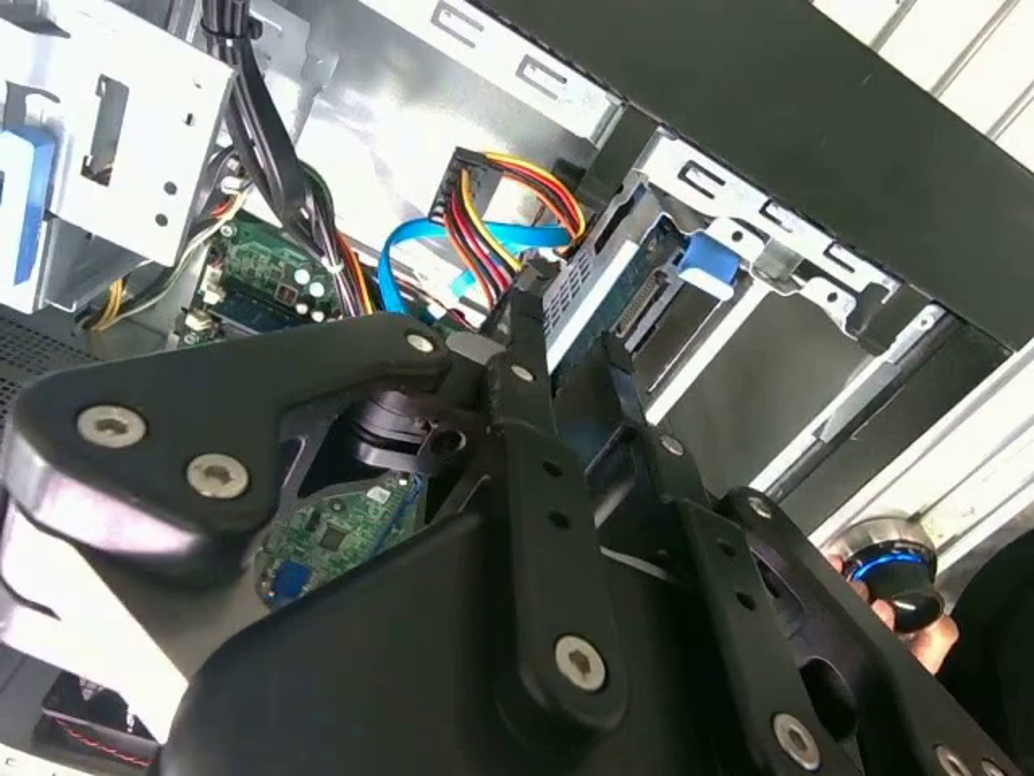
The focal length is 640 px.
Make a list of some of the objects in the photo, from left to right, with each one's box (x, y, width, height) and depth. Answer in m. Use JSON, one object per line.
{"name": "black cable bundle", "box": [202, 0, 160, 315], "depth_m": 0.258}
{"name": "green circuit board", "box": [213, 217, 126, 101], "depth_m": 0.338}
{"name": "green circuit board", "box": [257, 472, 166, 136], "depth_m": 0.447}
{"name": "multicolored power cable", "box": [443, 154, 143, 153], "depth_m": 0.215}

